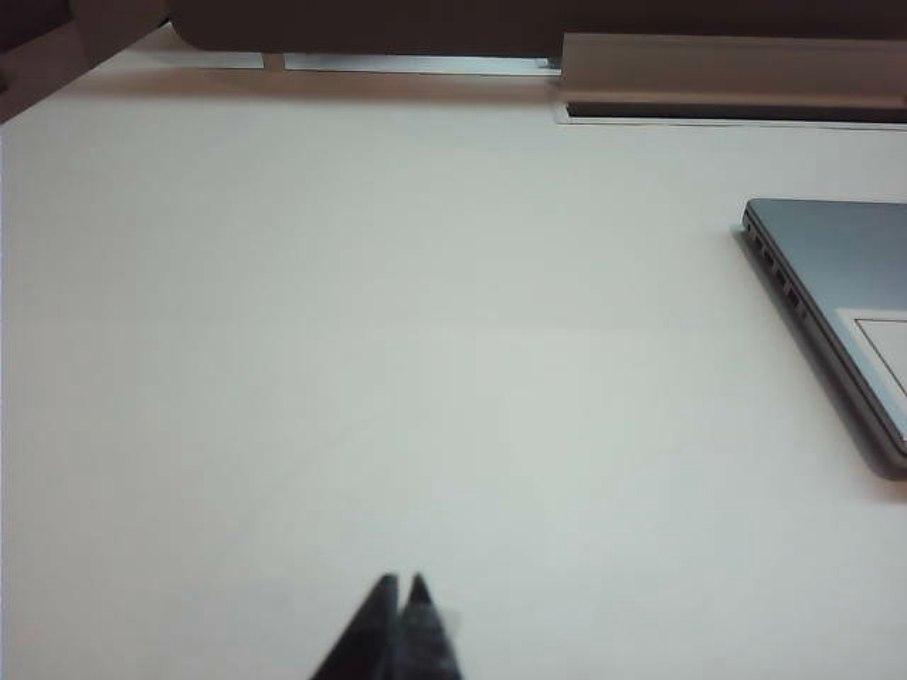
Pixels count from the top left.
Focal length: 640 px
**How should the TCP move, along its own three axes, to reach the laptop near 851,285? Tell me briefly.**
It's 21.7cm right, 6.5cm down and 26.2cm forward in the gripper's frame.

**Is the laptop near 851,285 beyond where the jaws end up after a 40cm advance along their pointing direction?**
no

